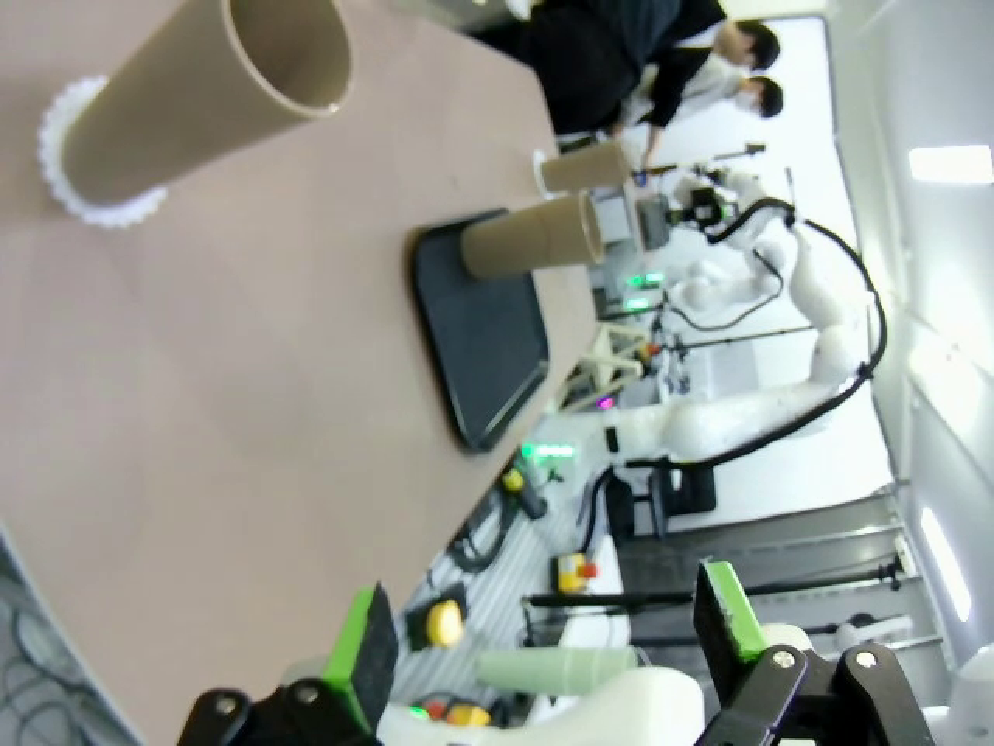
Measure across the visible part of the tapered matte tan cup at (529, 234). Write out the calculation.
Actual size ≈ 7.0 cm
Endpoints: (526, 209), (535, 269)
Apparent size = √((535 − 526)² + (269 − 209)²) = 61 px
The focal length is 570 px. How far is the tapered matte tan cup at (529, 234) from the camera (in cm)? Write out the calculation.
Depth = focal length × actual size / apparent size = 570 × 7.0 / 61 = 65.4 cm
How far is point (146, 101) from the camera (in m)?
0.193
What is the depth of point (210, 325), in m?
0.332
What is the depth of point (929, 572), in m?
3.181
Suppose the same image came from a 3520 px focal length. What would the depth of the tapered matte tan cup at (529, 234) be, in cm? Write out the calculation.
Depth = focal length × actual size / apparent size = 3520 × 7.0 / 61 = 403.9 cm
